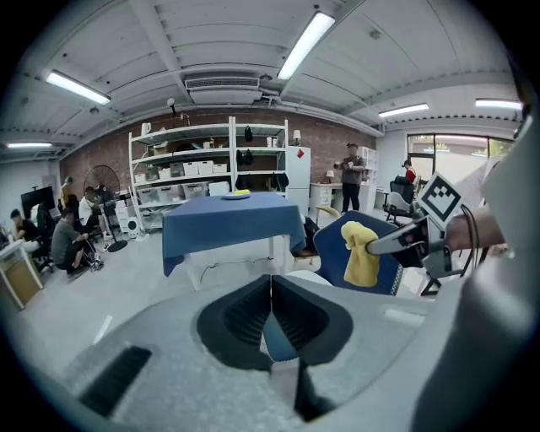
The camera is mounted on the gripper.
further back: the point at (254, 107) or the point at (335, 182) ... the point at (335, 182)
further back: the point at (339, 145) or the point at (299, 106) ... the point at (339, 145)
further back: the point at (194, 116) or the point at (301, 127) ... the point at (301, 127)
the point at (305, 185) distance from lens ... 2.62 m
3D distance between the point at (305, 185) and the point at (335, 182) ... 1.57 m
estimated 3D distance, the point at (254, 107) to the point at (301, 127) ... 1.29 m
